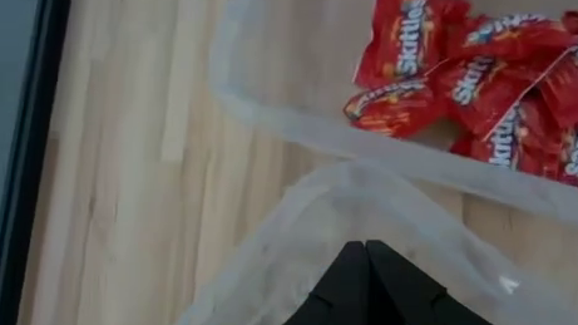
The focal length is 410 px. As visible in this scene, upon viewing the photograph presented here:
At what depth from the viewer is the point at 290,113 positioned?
1.103 ft

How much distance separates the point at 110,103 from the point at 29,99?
0.270 ft

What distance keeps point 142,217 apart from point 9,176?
139 mm

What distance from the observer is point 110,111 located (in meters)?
0.398

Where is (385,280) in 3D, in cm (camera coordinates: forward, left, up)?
(7.8, -1.9, -2.3)

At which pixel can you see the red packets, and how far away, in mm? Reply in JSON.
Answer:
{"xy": [494, 87], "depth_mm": 257}

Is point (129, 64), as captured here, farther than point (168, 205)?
Yes

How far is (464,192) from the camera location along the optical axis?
27.7 cm

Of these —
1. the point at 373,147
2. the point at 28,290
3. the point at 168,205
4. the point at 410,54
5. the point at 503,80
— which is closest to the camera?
the point at 503,80

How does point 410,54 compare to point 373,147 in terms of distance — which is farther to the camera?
point 373,147

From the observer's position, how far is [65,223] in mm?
386

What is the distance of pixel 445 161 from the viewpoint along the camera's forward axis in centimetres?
28.7

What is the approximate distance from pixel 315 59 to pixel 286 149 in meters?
0.079

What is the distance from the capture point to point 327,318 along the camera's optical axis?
0.063 meters

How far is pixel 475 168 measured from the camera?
10.95 inches

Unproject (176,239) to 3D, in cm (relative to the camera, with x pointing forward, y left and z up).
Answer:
(34.5, 9.4, -6.4)

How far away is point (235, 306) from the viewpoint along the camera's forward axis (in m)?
0.315

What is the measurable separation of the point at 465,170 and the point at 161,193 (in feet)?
0.821
